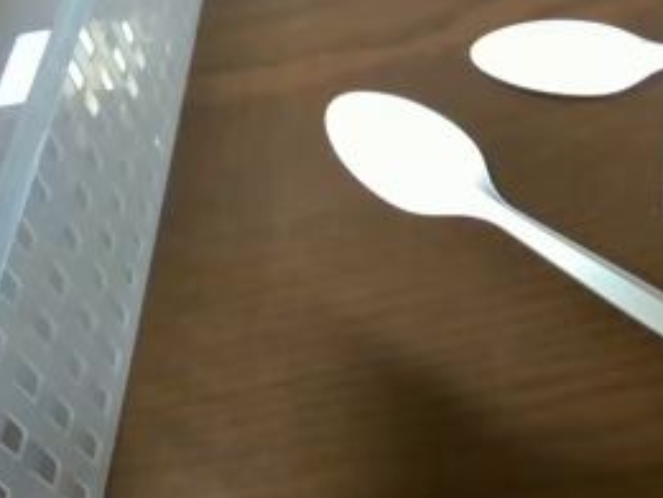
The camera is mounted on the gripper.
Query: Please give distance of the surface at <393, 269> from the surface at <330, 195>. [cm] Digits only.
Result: 3.8
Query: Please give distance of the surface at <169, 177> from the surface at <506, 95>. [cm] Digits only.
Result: 12.5
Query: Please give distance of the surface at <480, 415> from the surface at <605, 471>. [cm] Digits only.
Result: 3.5
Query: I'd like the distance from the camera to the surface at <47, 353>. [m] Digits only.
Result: 0.199
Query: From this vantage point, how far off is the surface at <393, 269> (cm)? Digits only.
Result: 26.0
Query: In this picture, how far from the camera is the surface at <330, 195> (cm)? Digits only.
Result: 28.2
